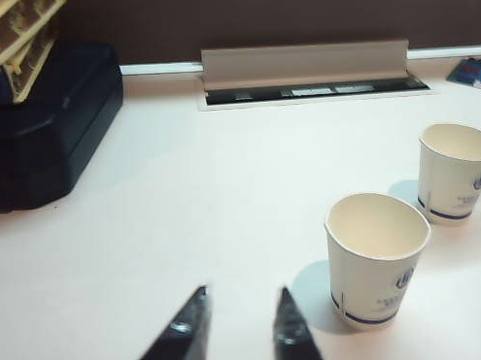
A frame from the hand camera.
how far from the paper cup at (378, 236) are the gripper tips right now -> 0.285 meters
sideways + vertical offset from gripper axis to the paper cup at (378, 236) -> 0.083 meters to the right and 0.174 meters down
